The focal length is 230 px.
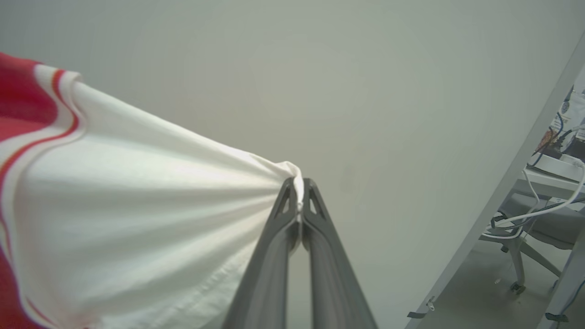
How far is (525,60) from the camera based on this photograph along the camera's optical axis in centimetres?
23.9

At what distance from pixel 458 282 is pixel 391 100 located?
56.13 inches

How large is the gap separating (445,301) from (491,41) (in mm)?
1329

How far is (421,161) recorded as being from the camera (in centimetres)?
30.4

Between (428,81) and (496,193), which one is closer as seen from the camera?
(428,81)

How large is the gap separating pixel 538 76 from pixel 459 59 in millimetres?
93

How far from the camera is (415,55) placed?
0.253 metres

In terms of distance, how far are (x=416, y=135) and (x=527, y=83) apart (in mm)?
130

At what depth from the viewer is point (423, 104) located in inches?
10.68

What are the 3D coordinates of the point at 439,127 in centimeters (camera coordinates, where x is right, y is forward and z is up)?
(18.6, 27.9, 4.5)

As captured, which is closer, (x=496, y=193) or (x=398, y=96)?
(x=398, y=96)

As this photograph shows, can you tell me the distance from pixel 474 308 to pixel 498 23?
1405 mm

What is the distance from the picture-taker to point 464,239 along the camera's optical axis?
343mm

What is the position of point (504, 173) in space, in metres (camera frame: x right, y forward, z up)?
(0.281, 0.288, -0.014)

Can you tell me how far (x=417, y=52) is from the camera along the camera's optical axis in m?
0.252

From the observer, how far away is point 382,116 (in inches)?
11.37

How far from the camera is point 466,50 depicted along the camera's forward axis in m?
0.244

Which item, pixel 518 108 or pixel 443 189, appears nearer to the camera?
pixel 518 108

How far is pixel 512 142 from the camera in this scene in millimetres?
271

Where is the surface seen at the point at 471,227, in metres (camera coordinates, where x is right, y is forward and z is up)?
(0.271, 0.330, -0.097)

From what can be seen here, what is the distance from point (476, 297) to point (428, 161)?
1.354 meters
